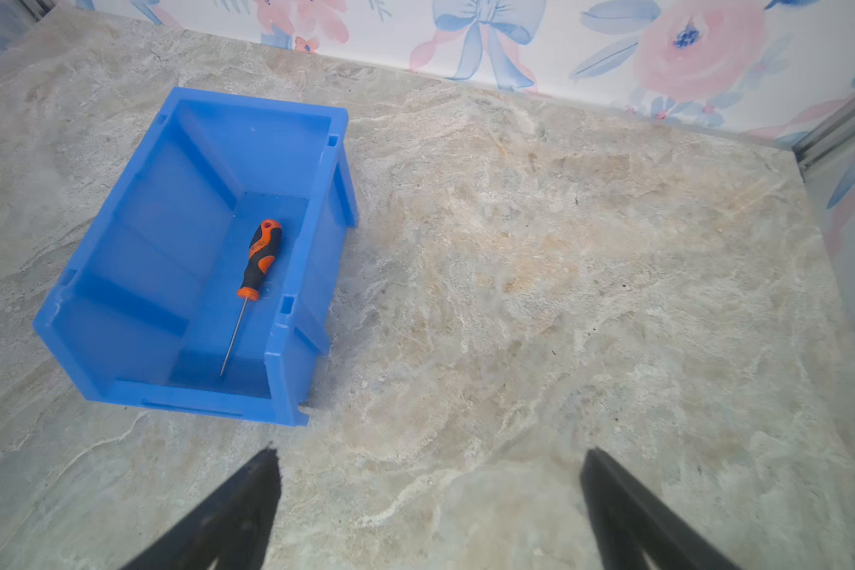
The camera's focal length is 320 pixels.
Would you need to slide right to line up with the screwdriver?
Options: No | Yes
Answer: No
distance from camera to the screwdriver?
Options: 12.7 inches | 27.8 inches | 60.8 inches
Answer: 12.7 inches
